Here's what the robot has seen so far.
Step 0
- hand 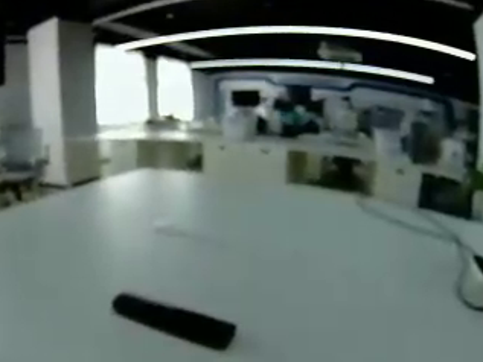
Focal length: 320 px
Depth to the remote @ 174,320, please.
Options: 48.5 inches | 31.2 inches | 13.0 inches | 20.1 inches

13.0 inches

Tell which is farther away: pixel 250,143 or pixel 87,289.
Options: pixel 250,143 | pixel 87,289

pixel 250,143

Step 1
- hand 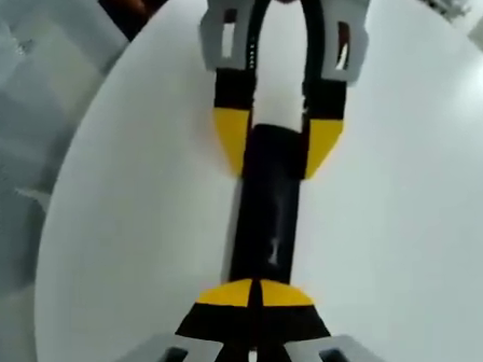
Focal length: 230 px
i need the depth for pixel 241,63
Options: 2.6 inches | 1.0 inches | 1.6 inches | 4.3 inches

4.3 inches

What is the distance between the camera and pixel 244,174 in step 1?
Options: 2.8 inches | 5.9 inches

5.9 inches

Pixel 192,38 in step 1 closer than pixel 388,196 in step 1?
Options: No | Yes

No

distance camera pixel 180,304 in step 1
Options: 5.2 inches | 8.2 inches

5.2 inches

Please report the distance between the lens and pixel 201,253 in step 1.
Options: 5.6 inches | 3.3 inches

5.6 inches

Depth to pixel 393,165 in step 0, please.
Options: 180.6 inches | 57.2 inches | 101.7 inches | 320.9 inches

101.7 inches

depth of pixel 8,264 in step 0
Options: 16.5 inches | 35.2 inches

16.5 inches

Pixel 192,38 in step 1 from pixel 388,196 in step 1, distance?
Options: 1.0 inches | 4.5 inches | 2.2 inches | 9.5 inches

9.5 inches

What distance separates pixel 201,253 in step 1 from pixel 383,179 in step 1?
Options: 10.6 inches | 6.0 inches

6.0 inches

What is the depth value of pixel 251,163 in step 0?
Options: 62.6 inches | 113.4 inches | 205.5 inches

113.4 inches

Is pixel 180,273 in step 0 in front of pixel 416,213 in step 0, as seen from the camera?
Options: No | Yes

Yes

